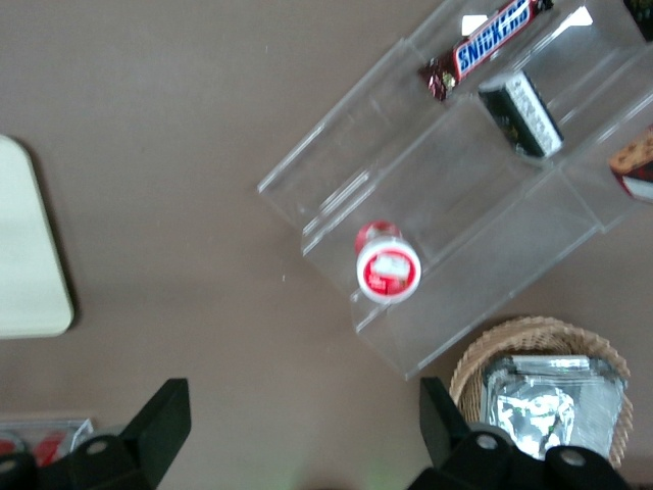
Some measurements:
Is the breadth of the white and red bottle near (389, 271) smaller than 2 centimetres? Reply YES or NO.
NO
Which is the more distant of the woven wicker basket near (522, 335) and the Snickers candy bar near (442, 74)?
the woven wicker basket
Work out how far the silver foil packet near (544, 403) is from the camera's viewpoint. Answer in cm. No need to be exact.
about 51 centimetres
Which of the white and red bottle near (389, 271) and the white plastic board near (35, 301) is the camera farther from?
the white plastic board
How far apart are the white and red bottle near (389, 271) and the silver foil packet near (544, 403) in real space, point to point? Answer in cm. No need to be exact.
about 34 centimetres
